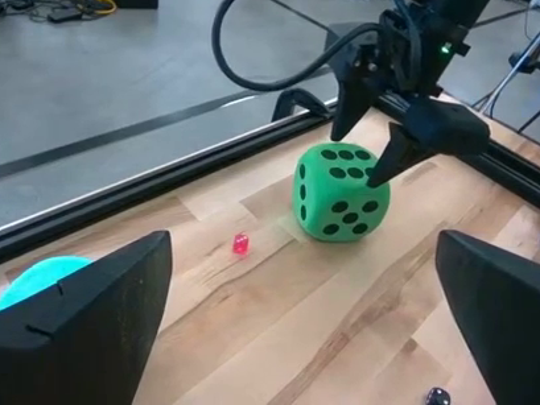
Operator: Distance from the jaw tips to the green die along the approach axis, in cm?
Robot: around 29.1 cm
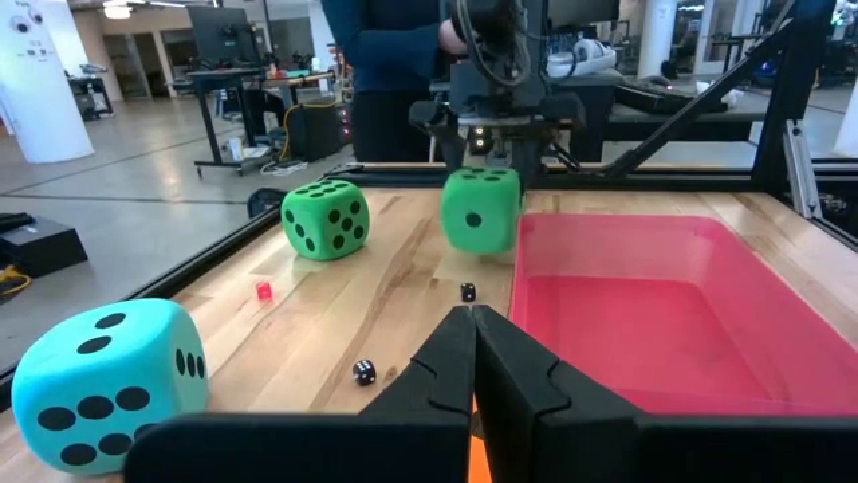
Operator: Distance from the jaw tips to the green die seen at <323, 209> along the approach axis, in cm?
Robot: around 38.5 cm
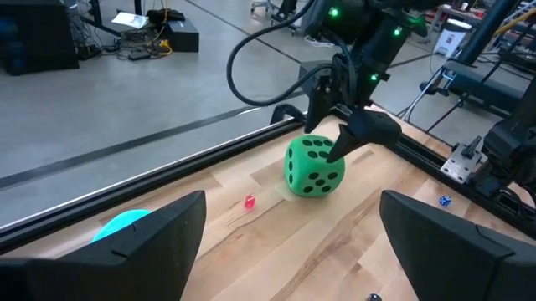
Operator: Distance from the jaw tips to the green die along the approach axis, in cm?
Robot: around 29.5 cm
